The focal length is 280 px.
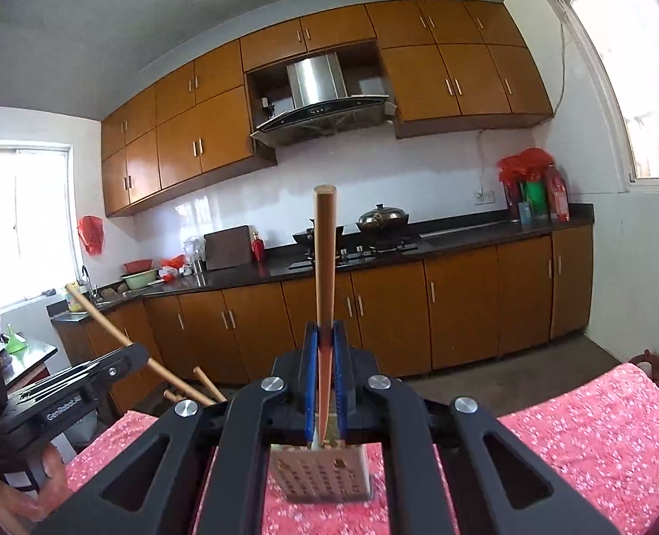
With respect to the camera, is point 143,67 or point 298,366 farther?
point 143,67

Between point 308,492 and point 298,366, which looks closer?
point 298,366

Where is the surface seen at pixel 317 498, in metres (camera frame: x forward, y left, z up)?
(0.296, 0.016, -0.328)

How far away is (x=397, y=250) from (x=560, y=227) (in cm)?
98.9

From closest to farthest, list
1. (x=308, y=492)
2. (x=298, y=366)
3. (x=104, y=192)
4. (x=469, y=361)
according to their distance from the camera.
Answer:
(x=298, y=366) < (x=308, y=492) < (x=469, y=361) < (x=104, y=192)

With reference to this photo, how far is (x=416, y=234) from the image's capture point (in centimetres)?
184.0

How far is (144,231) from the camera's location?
2.279 metres

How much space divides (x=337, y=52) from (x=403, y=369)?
6.604 feet

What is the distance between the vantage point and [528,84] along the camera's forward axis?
3.850ft

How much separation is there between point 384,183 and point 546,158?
121.2cm

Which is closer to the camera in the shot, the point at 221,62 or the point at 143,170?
the point at 221,62

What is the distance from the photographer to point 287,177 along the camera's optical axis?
1938 mm

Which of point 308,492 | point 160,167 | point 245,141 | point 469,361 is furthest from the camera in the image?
point 160,167

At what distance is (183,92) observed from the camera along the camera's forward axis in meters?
1.557

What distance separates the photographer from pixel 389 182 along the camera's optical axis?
1.825 meters

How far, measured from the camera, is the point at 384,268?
4.515 feet

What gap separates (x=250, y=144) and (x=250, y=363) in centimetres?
136.4

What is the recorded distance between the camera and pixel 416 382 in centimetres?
146.5

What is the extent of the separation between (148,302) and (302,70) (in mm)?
1909

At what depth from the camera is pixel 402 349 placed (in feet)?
4.753

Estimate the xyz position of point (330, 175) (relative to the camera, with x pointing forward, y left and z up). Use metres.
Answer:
(1.884, -0.006, 0.641)

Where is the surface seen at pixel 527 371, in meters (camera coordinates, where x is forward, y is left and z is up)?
(1.203, -1.110, -0.597)

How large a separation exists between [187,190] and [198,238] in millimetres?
404
